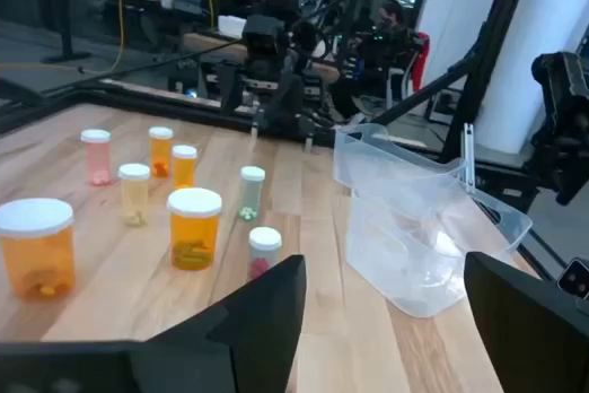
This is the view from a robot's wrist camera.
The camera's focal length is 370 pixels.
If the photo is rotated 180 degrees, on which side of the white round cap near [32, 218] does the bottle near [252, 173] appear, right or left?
left
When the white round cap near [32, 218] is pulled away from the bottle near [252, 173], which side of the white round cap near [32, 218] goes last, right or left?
right
